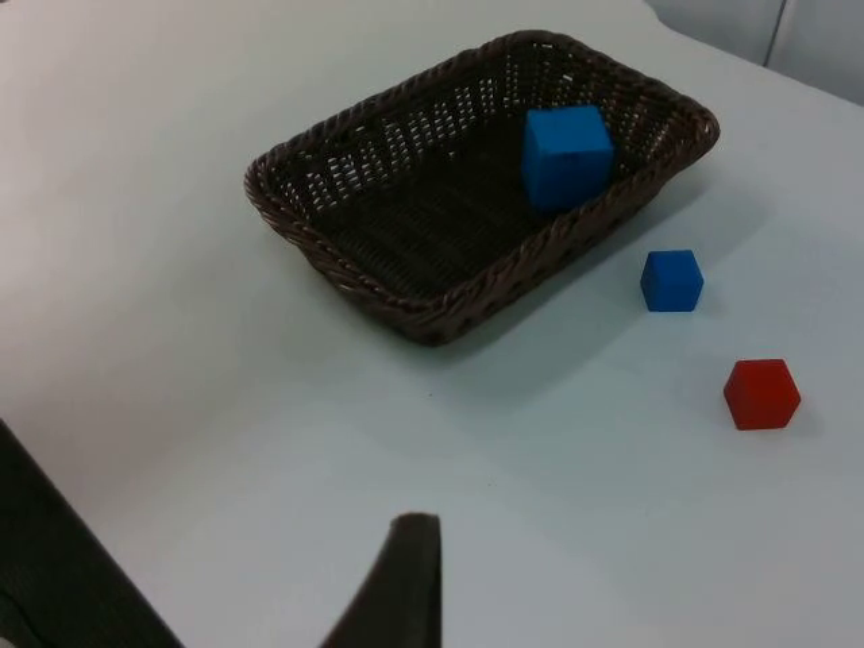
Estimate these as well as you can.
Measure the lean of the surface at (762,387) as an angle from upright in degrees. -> 81
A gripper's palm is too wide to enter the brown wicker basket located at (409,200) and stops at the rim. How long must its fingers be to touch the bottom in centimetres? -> 5.7
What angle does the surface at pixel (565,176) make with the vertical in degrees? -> 2
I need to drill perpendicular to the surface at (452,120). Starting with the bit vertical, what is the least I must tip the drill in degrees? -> 72
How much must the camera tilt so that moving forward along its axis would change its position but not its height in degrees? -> 46
